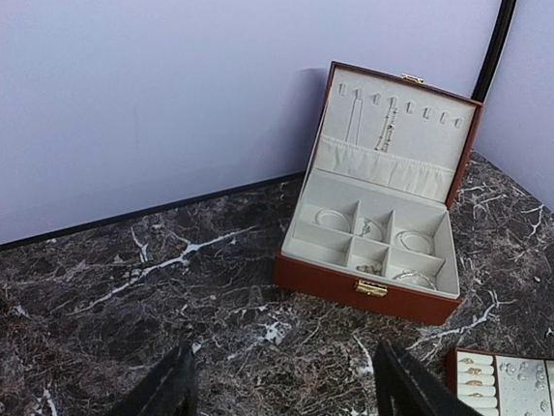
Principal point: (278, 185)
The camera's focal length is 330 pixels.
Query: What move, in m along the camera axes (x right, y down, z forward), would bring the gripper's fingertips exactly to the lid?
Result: 0.176, -0.128, 0.374
